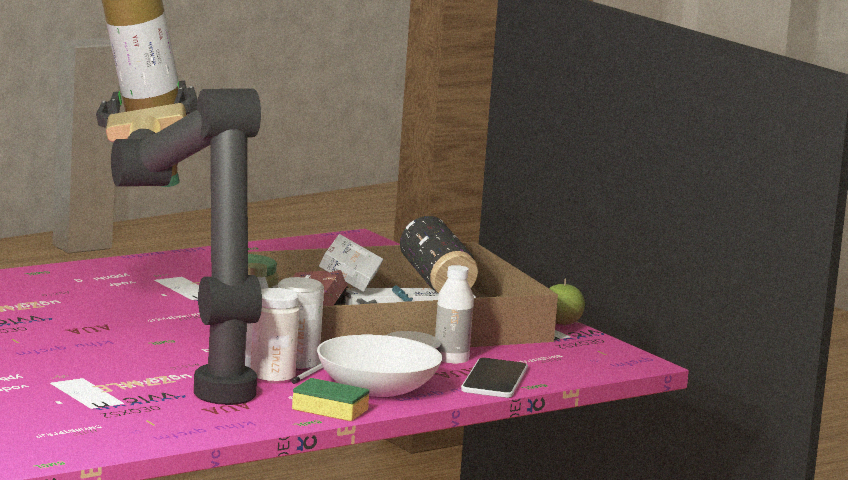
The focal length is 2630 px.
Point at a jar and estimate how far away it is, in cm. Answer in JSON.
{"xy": [435, 251], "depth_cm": 400.3}
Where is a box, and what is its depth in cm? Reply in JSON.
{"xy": [351, 262], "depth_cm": 397.5}
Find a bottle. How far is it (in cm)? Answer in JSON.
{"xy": [142, 55], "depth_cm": 389.1}
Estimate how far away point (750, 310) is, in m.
4.147
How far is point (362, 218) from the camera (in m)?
7.509
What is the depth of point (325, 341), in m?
3.721
